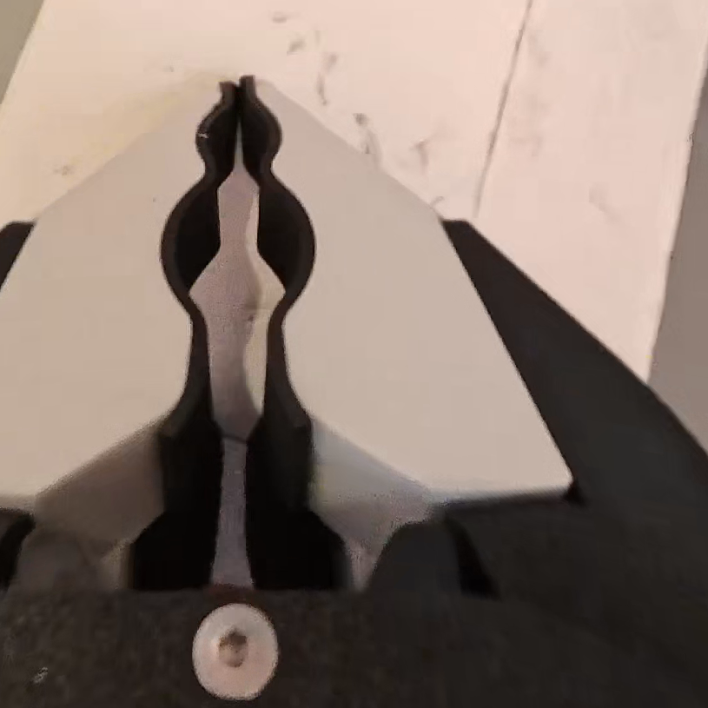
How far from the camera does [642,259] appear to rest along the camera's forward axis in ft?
0.555

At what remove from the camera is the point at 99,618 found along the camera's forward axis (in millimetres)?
56

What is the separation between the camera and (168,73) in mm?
138

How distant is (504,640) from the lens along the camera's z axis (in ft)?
0.197

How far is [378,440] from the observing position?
0.074 m
